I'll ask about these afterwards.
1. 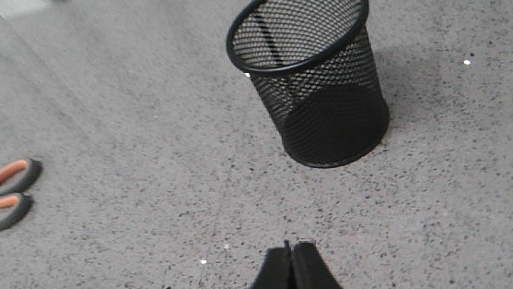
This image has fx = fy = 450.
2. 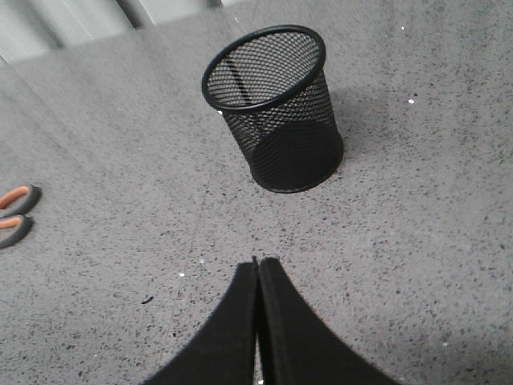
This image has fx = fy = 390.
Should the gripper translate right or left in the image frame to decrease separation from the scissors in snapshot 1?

left

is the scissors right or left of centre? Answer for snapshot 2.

left

